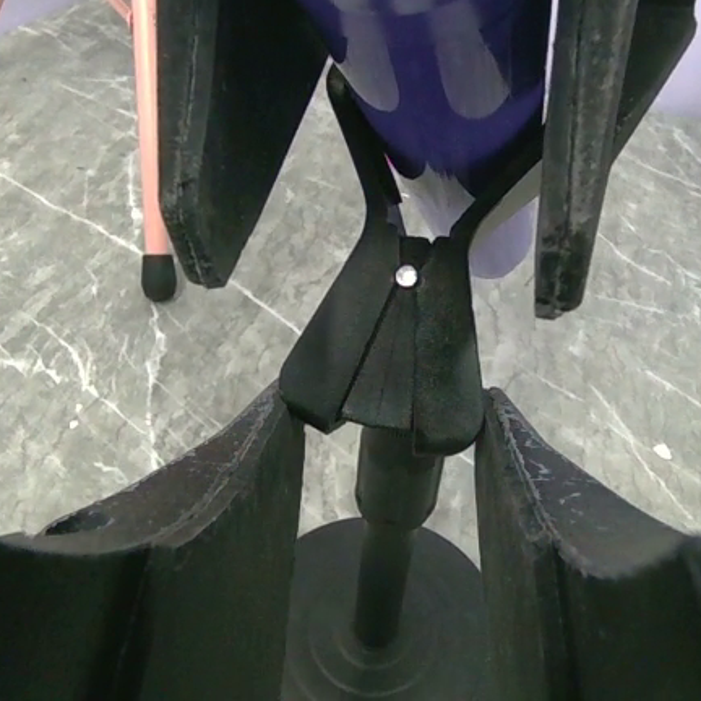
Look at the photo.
How far does the small black tripod stand at 382,367 lie from the point of view of this shot? Use metres. About 0.131 metres
